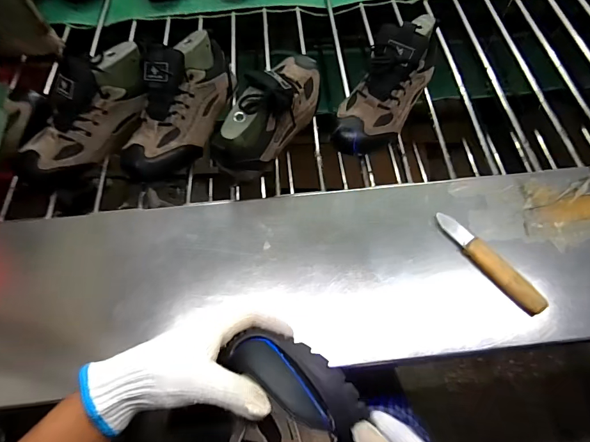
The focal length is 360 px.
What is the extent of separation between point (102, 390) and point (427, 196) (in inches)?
17.48

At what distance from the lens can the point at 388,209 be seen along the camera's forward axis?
49.7cm

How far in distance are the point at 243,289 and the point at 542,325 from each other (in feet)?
1.206

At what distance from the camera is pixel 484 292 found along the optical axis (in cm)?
45.1

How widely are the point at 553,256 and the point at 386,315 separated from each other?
0.812 feet

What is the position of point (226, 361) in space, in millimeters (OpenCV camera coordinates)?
(-63, 128, 332)

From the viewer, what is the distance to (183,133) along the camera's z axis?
547mm

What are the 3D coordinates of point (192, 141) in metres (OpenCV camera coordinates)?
(-0.156, -0.123, 0.550)

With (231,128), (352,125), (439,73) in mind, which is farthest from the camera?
(439,73)

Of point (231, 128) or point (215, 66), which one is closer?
point (231, 128)

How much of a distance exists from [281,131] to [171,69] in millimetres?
181

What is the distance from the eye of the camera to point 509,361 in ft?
3.578

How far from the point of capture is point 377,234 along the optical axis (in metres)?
0.488

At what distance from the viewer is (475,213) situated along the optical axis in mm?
505

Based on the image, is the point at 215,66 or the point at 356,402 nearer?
the point at 356,402

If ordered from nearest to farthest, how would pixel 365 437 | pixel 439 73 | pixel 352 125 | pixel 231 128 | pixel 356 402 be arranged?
pixel 365 437 < pixel 356 402 < pixel 231 128 < pixel 352 125 < pixel 439 73

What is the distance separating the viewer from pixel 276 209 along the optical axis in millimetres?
507

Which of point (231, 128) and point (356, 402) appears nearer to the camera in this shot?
point (356, 402)

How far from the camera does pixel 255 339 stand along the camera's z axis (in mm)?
345

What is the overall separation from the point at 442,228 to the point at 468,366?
0.804 meters

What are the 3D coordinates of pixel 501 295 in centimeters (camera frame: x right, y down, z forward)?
(25.8, 9.3, 44.8)

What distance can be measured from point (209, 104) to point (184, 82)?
0.051 metres

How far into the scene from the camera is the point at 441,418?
1.014 m
